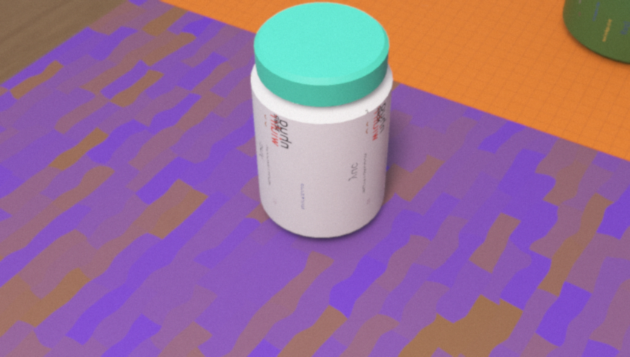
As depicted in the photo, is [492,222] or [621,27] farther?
[621,27]

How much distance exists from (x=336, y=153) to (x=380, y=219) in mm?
65

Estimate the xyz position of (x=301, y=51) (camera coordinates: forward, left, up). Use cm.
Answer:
(34.1, 0.6, 5.1)

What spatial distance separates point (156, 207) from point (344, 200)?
0.099m

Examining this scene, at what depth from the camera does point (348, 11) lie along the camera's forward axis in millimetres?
360

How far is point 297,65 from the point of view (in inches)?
13.17

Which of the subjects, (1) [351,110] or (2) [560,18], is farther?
(2) [560,18]

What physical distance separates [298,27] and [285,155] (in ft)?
0.178

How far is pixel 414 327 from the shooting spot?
363mm

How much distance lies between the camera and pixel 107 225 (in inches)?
15.94

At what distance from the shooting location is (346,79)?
1.083ft

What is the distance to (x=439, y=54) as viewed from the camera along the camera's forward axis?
496 mm

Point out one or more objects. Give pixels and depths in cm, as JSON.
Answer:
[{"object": "jar", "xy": [322, 117], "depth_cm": 34.0}]

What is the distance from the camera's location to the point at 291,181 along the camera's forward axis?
0.368m

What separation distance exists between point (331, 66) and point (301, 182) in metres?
0.058

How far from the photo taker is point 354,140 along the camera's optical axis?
13.82 inches

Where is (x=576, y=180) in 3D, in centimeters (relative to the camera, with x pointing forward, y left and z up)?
(42.4, -13.2, -0.1)

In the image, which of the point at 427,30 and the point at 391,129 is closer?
the point at 391,129
